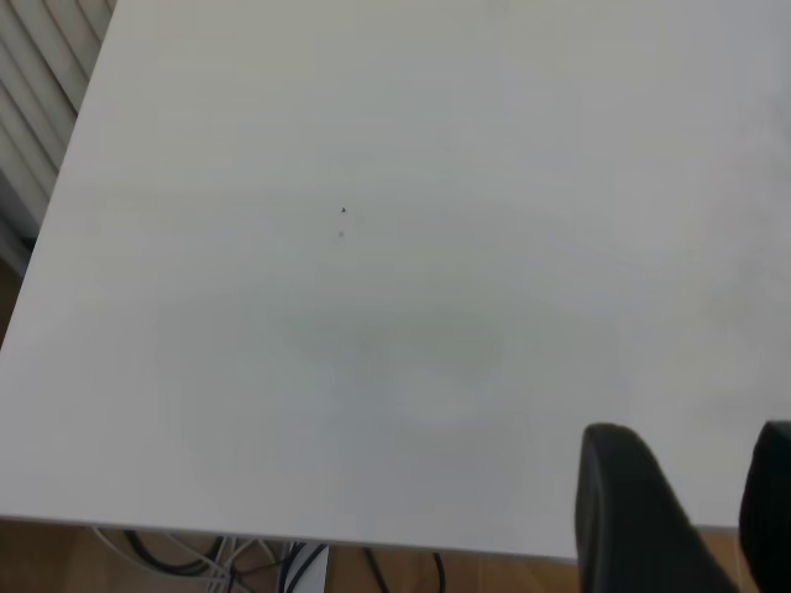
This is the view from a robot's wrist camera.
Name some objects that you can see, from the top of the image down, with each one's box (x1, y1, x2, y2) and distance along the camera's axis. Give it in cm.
- white radiator: [0, 0, 116, 273]; 94.0 cm
- black cable: [124, 530, 222, 577]; 101.7 cm

